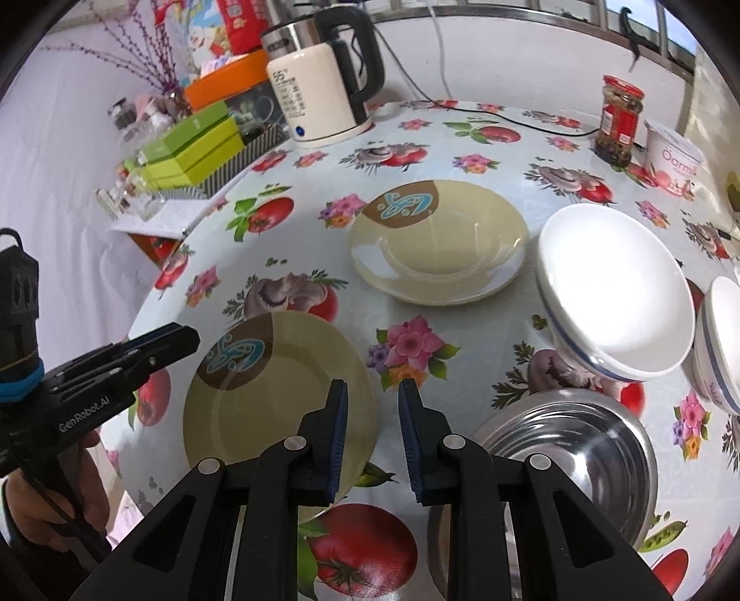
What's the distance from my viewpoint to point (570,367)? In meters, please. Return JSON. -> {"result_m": 0.153}
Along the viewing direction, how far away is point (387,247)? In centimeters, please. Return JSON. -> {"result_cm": 23.6}
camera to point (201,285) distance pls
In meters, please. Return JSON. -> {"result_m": 0.287}
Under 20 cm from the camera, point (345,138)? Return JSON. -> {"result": false}
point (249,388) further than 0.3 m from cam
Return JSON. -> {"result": false}
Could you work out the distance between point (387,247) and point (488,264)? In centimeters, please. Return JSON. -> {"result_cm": 8.5}
